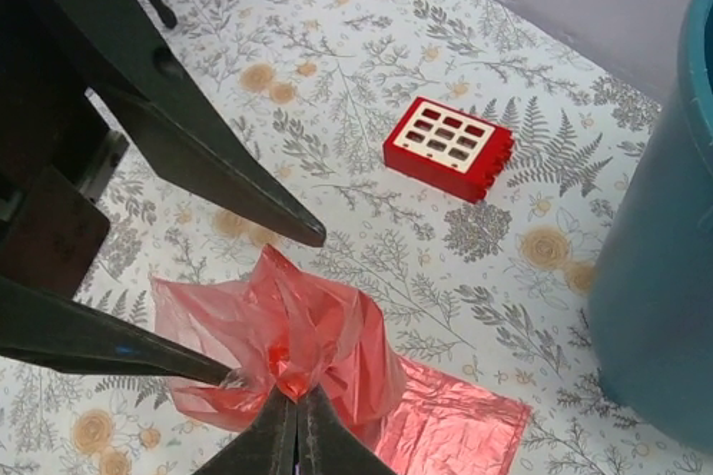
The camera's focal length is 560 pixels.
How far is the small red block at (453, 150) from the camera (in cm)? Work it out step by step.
True size ≈ 10.2 cm
Edges: (397, 127), (501, 170)
Apparent size = √((501 - 397)² + (170 - 127)²) = 113 px
Depth = focal length × true size / apparent size = 560 × 10.2 / 113 = 50.5 cm
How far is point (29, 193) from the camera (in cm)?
16.6
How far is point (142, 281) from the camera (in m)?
0.550
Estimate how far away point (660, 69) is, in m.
0.501
